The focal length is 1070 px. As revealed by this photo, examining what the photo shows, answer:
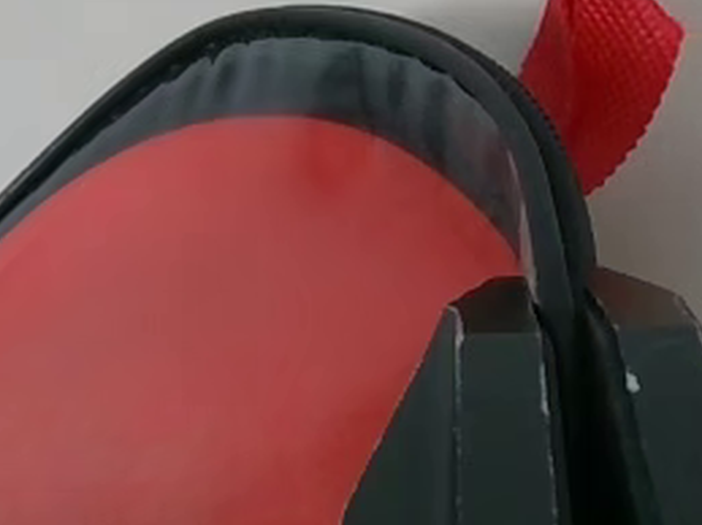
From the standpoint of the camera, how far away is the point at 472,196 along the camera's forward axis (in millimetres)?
117

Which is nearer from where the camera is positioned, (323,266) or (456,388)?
(456,388)

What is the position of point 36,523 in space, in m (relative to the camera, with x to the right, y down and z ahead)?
(-0.040, 0.034, 0.143)

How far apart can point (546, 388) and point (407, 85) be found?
61mm

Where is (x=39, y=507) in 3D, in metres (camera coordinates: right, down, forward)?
(-0.041, 0.032, 0.144)

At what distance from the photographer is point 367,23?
0.134 m

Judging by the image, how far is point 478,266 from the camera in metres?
0.112

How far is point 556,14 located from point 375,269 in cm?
3.9

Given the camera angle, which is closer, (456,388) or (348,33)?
(456,388)

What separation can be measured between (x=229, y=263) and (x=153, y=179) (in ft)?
0.083

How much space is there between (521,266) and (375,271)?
25 mm

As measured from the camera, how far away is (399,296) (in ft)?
0.386

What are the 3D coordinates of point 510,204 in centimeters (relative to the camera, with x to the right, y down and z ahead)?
(1.6, -0.6, 10.5)

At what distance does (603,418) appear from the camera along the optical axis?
0.074 meters

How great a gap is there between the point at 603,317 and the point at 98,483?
8.0 cm

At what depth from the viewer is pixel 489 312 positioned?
0.276 ft

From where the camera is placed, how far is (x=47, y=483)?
14.5 cm

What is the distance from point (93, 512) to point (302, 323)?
0.121ft

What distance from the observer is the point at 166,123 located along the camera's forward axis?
0.161m

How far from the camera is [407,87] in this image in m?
0.127
